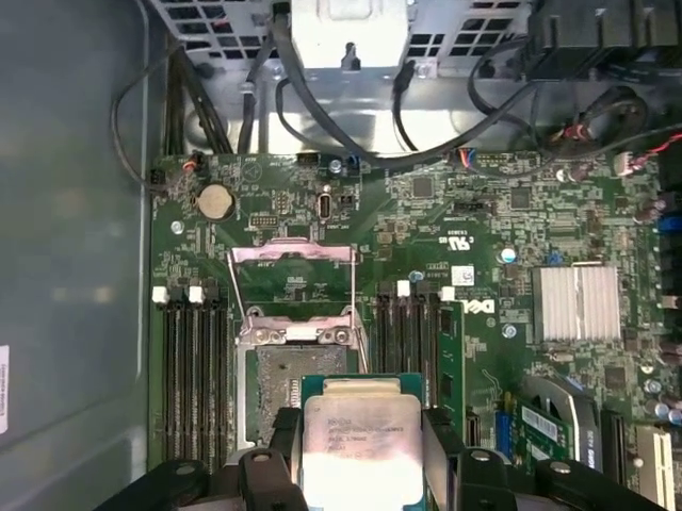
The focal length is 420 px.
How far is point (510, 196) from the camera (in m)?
0.251
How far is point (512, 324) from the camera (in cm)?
24.6
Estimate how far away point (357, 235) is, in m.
0.251
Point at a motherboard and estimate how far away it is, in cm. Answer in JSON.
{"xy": [273, 314], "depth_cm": 24.8}
